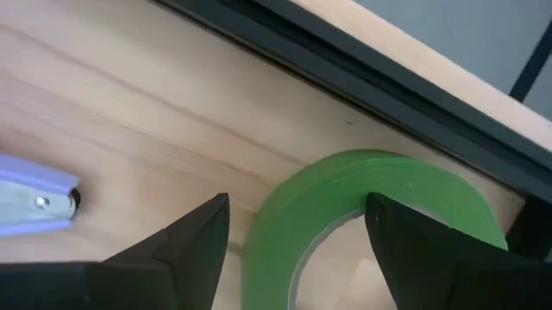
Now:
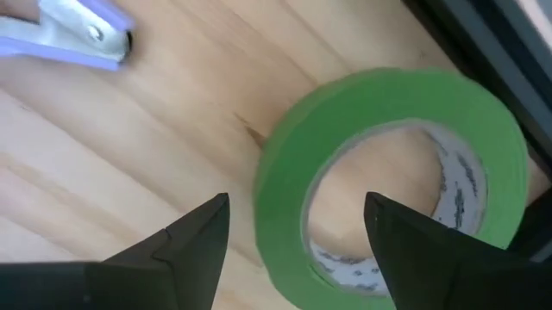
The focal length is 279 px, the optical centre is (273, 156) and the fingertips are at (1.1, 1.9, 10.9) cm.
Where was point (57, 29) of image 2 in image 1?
[5, 209]
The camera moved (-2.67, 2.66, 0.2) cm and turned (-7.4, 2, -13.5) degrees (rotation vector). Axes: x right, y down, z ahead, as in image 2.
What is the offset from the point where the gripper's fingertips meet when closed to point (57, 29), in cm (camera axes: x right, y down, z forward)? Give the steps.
In image 1: (5, 209)
Lens distortion: small
Corrected for the turn = (5, 209) rotated by (7.4, -2, 13.5) degrees = (-15, 107)
Disparity in y = 107 - 29 = 78 px
Pixels from centre = 107 - 156 = -49 px
Depth = (focal length * move down - pixels from centre * move ahead) / disparity = (279 * 2.66 - (-49) * 0.2) / 78 = (742.14 - (-9.8)) / 78 = 751.94 / 78 = 9.6 cm
Right of the camera = (x - centre x) * depth / focal length = (57 - 273) * 9.6 / 279 = -7.4 cm
Down from the camera = (y - centre y) * depth / focal length = (29 - 156) * 9.6 / 279 = -4.4 cm
From the fingertips = (right, down, depth) - fingertips = (-7.4, -4.4, 9.6) - (1.1, 1.9, 10.9) = (-8.5, -6.3, -1.3) cm
Would the fingertips close on that exact spot? no
